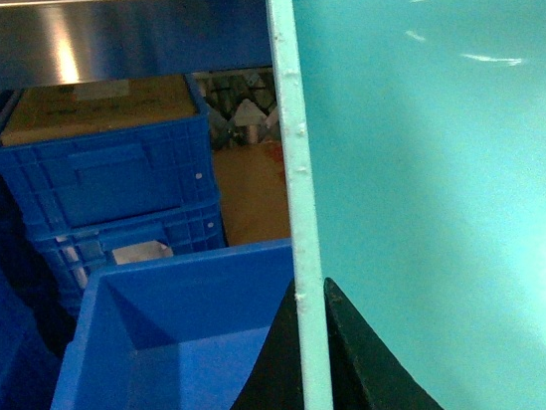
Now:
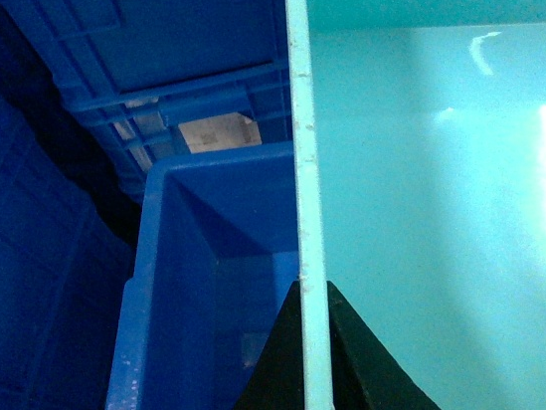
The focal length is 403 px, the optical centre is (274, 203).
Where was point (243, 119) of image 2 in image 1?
[160, 246]
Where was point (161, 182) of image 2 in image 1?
[97, 282]
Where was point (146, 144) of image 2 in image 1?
[86, 265]
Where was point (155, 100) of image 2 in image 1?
[96, 232]
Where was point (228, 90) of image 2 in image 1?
[149, 225]
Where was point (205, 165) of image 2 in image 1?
[129, 271]
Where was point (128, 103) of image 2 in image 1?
[76, 235]
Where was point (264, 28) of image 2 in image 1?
[173, 186]
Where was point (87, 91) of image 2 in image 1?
[47, 226]
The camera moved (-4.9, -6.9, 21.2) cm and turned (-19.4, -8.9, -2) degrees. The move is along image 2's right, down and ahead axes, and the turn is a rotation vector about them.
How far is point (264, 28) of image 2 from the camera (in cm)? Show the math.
In image 1: (173, 186)
Lens distortion: small
Without the rotation = (173, 186) rotated by (19.4, 8.9, 2) degrees = (236, 41)
Parallax in x = 236 - 264 = -28 px
Pixels from centre = 236 - 274 = -38 px
Depth = (focal length * move right - pixels from centre * move ahead) / parallax = (403 * (-4.9) - (-38) * 21.2) / (-28) = (-1974.7 - (-805.6)) / (-28) = -1169.1 / (-28) = 41.8 cm
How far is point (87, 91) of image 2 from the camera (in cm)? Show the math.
In image 1: (47, 226)
Lens distortion: small
Without the rotation = (47, 226) rotated by (19.4, 8.9, 2) degrees = (118, 83)
Parallax in x = 118 - 87 = 31 px
Pixels from centre = 118 - 274 = -156 px
Depth = (focal length * move right - pixels from centre * move ahead) / parallax = (403 * (-4.9) - (-156) * 21.2) / 31 = (-1974.7 - (-3307.2)) / 31 = 1332.5 / 31 = 43.0 cm
